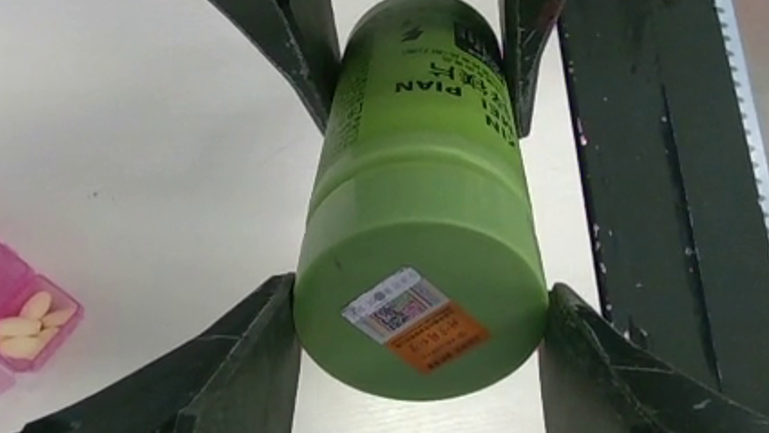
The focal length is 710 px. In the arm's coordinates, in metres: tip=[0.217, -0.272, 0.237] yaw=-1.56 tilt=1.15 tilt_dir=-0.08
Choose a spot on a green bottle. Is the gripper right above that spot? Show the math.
Green bottle: pixel (413, 205)
Going straight down, the gripper lands at: (417, 296)
Error right in the picture ≈ -0.006 m
Error up in the picture ≈ 0.012 m
Picture right, in the arm's axes = (cos(yaw), sin(yaw)) = (cos(-1.56), sin(-1.56)) = (0.011, -1.000)
Picture up, in the arm's axes = (-sin(yaw), cos(yaw)) = (1.000, 0.011)
Move = error right × picture right + error up × picture up = -0.006 × (0.011, -1.000) + 0.012 × (1.000, 0.011) = (0.012, 0.006) m
New position = tip + move = (0.217, -0.272) + (0.012, 0.006) = (0.229, -0.266) m
Length of the move = √(0.012² + 0.006²) = 0.013 m
Lined up (within 0.02 m)? 0.013 < 0.02, so yes
